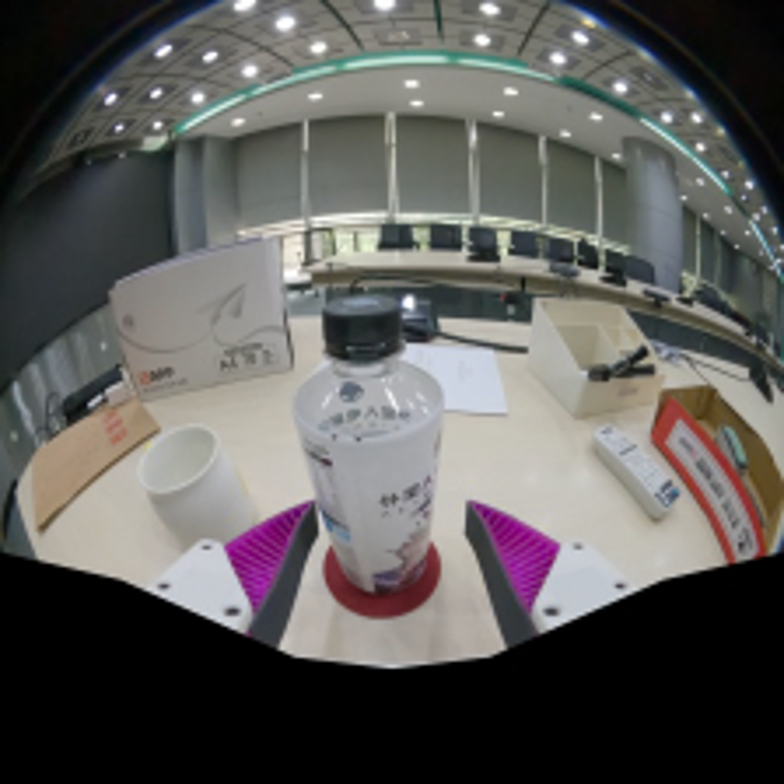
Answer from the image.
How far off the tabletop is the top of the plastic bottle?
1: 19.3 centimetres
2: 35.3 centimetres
1
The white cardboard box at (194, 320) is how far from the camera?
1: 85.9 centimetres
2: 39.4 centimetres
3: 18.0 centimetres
2
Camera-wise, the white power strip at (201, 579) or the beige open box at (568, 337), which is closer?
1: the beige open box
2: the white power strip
2
